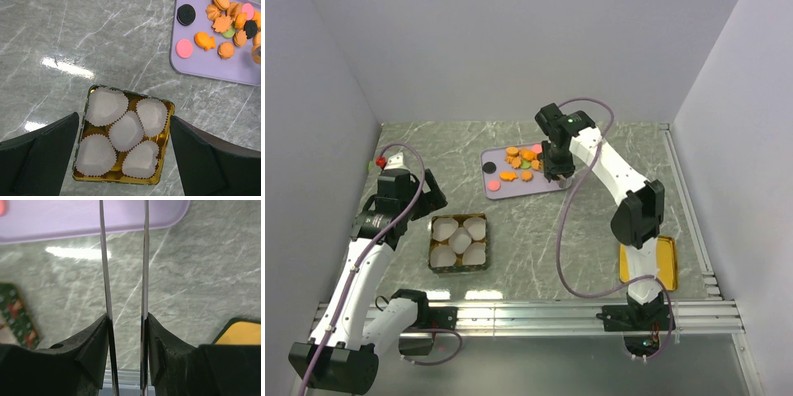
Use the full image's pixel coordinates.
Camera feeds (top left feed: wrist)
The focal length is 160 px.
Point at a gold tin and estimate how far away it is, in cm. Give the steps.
Location: (122, 179)
Edges: (114, 182), (133, 92)
Size in pixels = sqrt((133 - 114)^2 + (182 - 92)^2) = 92 px
Real size ≈ 17.5 cm
Distance = focal length * real size / size in pixels = 160 * 17.5 / 92 = 30.4 cm
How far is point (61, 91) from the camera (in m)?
0.310
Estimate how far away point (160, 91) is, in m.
0.368
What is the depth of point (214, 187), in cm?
7.2
